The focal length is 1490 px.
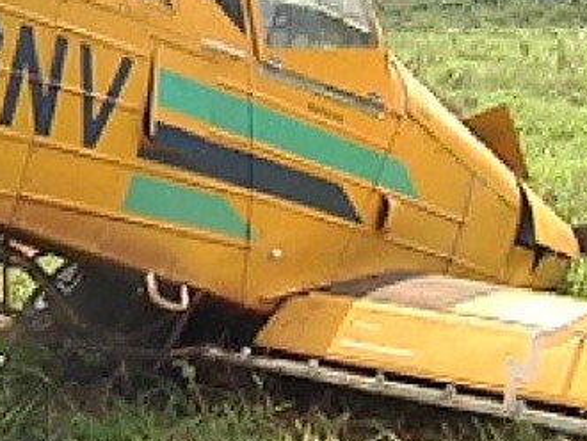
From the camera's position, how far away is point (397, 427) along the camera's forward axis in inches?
231

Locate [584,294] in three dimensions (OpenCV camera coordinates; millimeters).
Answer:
(1662, 424, 8688)

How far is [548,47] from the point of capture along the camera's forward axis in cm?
3873

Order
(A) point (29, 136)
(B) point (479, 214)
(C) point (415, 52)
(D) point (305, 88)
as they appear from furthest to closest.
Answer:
(C) point (415, 52) → (B) point (479, 214) → (D) point (305, 88) → (A) point (29, 136)

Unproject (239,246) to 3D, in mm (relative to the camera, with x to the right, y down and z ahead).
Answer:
(-221, 105, 6076)

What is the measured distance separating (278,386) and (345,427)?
0.54 meters

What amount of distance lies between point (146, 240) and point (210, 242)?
1.13ft

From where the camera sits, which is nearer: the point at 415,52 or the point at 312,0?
the point at 312,0

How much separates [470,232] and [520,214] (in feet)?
1.73

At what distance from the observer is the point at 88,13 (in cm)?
539

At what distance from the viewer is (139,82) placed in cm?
558

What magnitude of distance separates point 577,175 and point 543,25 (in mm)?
44994

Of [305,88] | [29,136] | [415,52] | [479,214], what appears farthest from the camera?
[415,52]

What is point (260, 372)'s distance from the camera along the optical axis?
6.17 metres

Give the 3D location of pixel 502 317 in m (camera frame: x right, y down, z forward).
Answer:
(0.81, 0.38, 5.90)

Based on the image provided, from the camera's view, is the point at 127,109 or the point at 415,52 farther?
the point at 415,52

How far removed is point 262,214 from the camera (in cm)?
613

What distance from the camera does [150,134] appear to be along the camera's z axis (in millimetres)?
5621

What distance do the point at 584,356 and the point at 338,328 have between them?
105 cm

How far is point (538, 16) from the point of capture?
60.6m

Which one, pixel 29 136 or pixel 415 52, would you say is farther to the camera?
pixel 415 52

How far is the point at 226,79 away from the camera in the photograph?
590cm

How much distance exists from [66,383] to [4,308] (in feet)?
1.53
